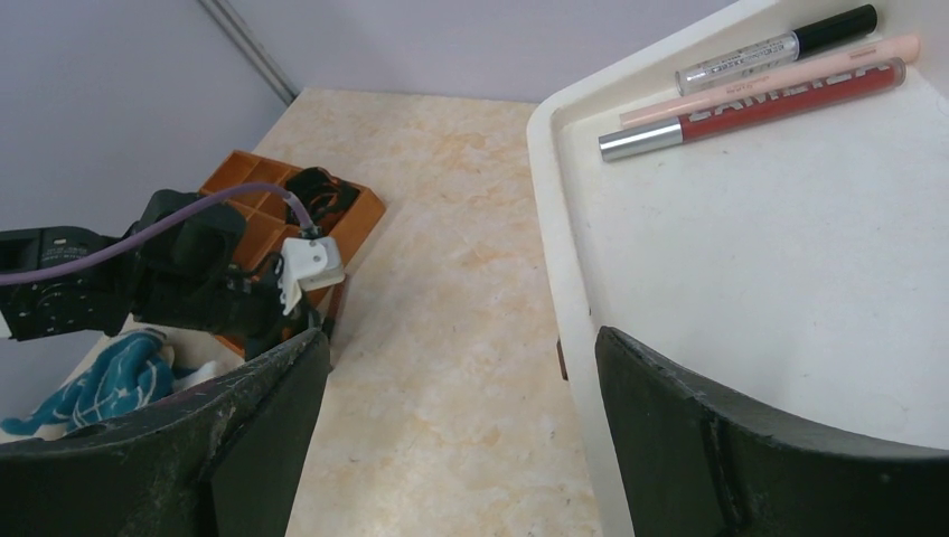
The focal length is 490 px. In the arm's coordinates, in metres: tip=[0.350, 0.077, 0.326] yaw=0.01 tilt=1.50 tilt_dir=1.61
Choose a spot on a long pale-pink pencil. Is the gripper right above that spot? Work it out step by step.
Long pale-pink pencil: pixel (898, 47)
Spot straight below the gripper: (598, 513)
Error right in the picture ≈ 0.189 m
Error up in the picture ≈ 0.138 m
Picture right, in the arm's axes = (cos(yaw), sin(yaw)) = (cos(0.01), sin(0.01)) = (1.000, 0.010)
Picture up, in the arm's axes = (-sin(yaw), cos(yaw)) = (-0.010, 1.000)
Move = error right × picture right + error up × picture up = 0.189 × (1.000, 0.010) + 0.138 × (-0.010, 1.000) = (0.188, 0.140) m
Target = tip + move = (0.350, 0.077) + (0.188, 0.140) = (0.538, 0.217) m
Distance to move = √(0.188² + 0.140²) = 0.234 m
Lined up (within 0.02 m)? 0.234 ≥ 0.02, so no
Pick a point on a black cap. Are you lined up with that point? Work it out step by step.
Black cap: pixel (842, 28)
Spot straight below the gripper: (598, 513)
Error right in the picture ≈ 0.178 m
Error up in the picture ≈ 0.162 m
Picture right, in the arm's axes = (cos(yaw), sin(yaw)) = (cos(0.01), sin(0.01)) = (1.000, 0.010)
Picture up, in the arm's axes = (-sin(yaw), cos(yaw)) = (-0.010, 1.000)
Move = error right × picture right + error up × picture up = 0.178 × (1.000, 0.010) + 0.162 × (-0.010, 1.000) = (0.176, 0.164) m
Target = tip + move = (0.350, 0.077) + (0.176, 0.164) = (0.526, 0.241) m
Distance to move = √(0.176² + 0.164²) = 0.241 m
Lined up (within 0.02 m)? 0.241 ≥ 0.02, so no
